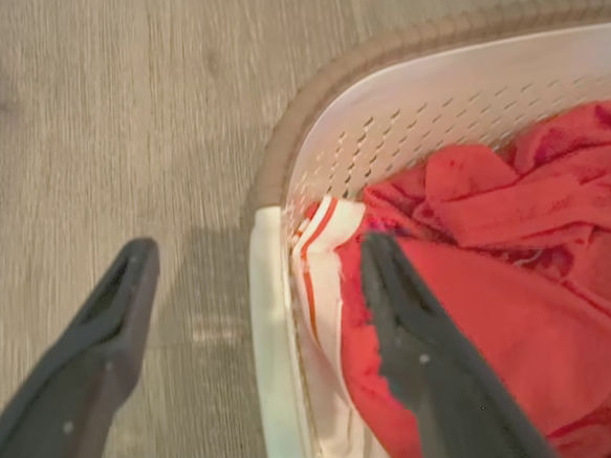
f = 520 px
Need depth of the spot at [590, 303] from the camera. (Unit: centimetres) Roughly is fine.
26 cm
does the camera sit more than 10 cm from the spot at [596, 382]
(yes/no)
yes
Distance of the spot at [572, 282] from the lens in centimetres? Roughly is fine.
26 cm
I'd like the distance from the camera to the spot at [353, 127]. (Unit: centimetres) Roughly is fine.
21 cm
